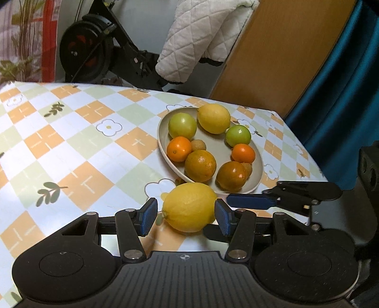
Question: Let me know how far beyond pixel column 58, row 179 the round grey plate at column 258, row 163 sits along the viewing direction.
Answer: Approximately 125 millimetres.

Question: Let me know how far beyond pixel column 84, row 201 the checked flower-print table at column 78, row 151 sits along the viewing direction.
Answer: Approximately 39 millimetres.

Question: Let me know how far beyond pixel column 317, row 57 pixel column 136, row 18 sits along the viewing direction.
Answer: Approximately 480 millimetres.

